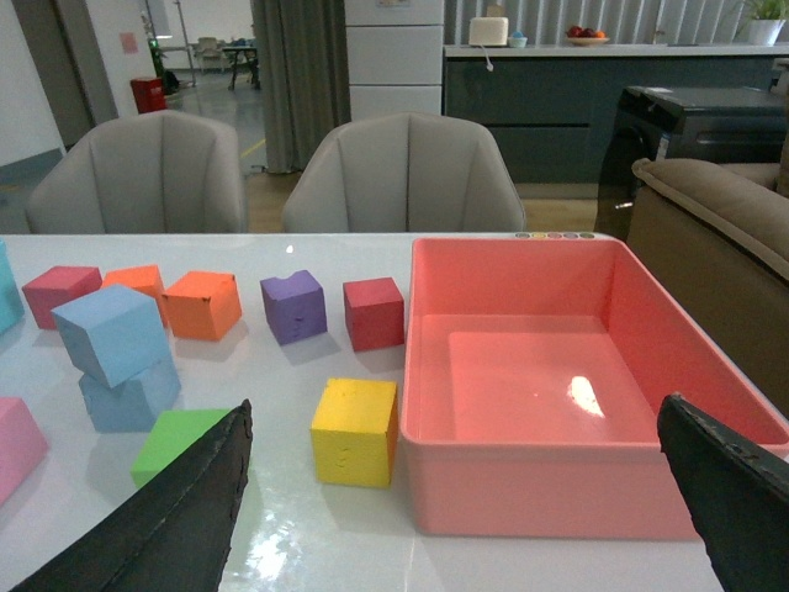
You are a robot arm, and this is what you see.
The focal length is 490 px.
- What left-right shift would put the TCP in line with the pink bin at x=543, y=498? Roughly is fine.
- right: 9 cm
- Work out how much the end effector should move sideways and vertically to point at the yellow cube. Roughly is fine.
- left: 4 cm, then down: 20 cm
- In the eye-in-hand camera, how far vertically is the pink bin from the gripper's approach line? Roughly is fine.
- down: 21 cm
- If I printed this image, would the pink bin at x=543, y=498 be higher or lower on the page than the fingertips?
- lower
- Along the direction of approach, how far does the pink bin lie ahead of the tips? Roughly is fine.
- 15 cm
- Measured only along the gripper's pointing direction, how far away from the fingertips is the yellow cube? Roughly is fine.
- 20 cm
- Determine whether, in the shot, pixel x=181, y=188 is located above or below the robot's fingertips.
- above
